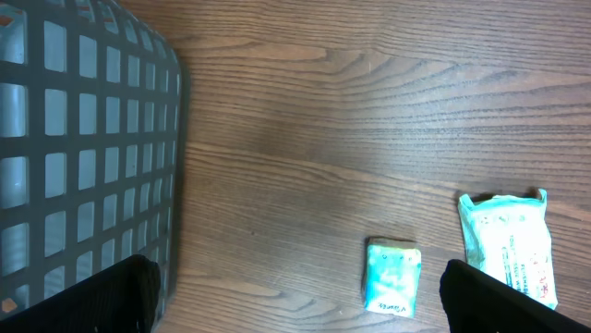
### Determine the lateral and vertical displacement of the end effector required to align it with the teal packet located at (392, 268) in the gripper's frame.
The alignment correction needed for the teal packet located at (392, 268) in the tool frame is 9.9 centimeters to the right and 15.5 centimeters down.

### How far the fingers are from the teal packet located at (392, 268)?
Around 24.2 centimeters to the teal packet located at (392, 268).

